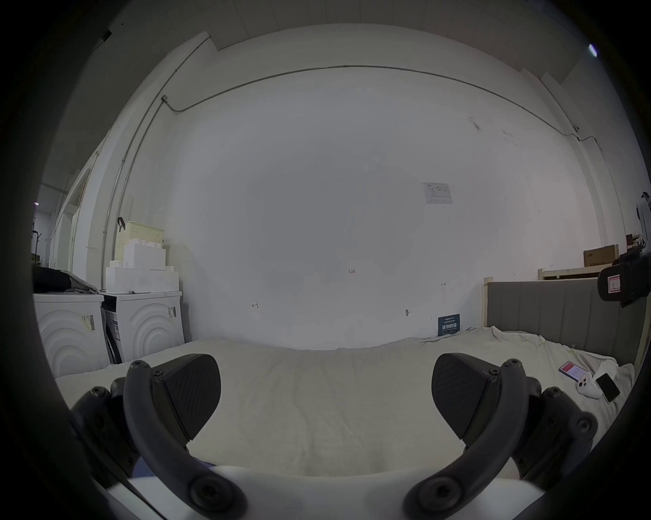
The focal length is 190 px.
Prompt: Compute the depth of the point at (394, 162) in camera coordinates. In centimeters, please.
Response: Around 120.9 centimeters.

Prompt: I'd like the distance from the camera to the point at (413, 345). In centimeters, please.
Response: Somewhere near 95.4 centimeters.

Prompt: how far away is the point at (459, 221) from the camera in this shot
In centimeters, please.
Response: Depth: 112.7 centimeters.

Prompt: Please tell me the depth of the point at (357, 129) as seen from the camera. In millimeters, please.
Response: About 1261 millimeters from the camera.

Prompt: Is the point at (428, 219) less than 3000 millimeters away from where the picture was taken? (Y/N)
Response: Y.

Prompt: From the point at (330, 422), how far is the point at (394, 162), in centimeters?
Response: About 148.2 centimeters apart.

